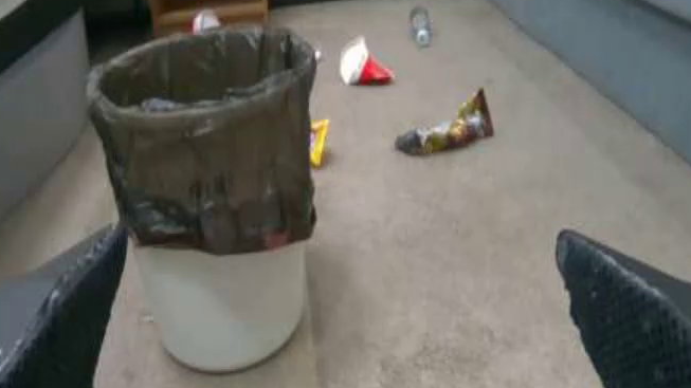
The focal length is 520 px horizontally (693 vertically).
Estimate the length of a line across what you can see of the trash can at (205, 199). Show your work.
Physical size ≈ 20.2 cm
Opposite edges: (116, 199), (312, 199)
Size in the image = 312 - 116 = 196 px
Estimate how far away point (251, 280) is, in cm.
54.7
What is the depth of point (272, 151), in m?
0.503
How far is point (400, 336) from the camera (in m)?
0.625
